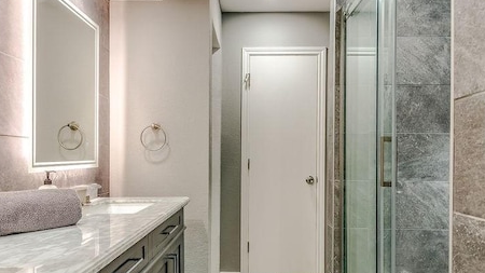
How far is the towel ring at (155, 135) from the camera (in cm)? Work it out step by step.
Opposite edges: (139, 137), (167, 137)
Actual size ≈ 18.9 cm
Size in the image = 167 - 139 = 28 px
Focal length ≈ 380 px
Depth = focal length × actual size / size in the image = 380 × 18.9 / 28 = 256.5 cm
